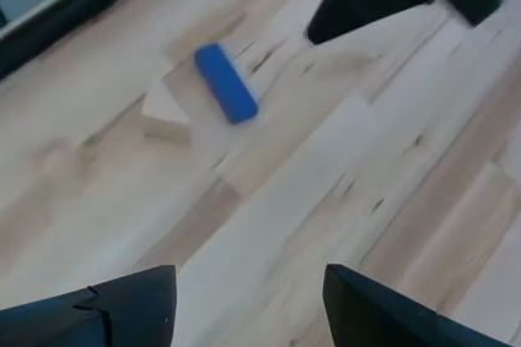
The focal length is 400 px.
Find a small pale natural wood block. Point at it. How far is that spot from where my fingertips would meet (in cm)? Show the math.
Where the fingertips would meet: at (250, 284), depth ≈ 11.0 cm
Small pale natural wood block: at (165, 118), depth ≈ 31.0 cm
Forward = object depth - fingertip depth = 31.0 - 11.0 = 20.0 cm
Right of the fingertips ≈ -4.8 cm
Down from the fingertips ≈ -9.5 cm
Distance = sqrt(forward^2 + right^2 + down^2) = sqrt(20.0^2 + (-4.8)^2 + (-9.5)^2) = 22.7 cm
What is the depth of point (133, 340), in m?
0.071
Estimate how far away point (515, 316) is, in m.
0.305
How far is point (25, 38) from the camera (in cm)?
34.7
